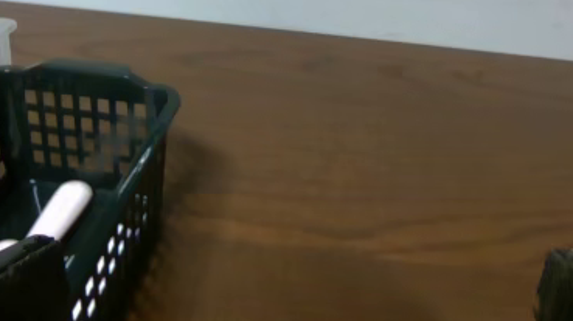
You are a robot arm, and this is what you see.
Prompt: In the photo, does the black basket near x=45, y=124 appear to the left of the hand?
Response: yes

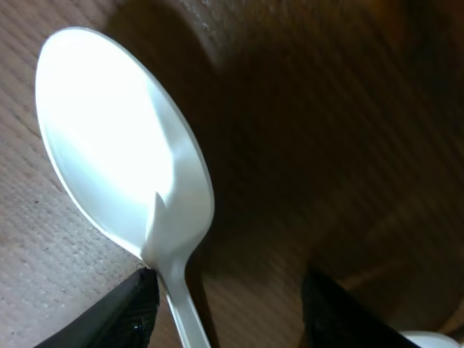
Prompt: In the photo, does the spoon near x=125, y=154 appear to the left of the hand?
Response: yes

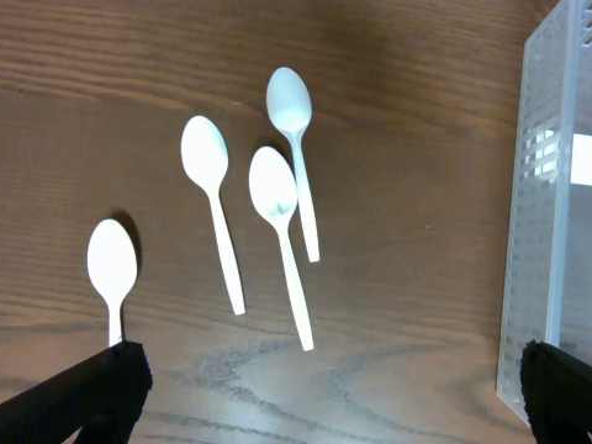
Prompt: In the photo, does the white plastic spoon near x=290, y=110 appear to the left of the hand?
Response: yes

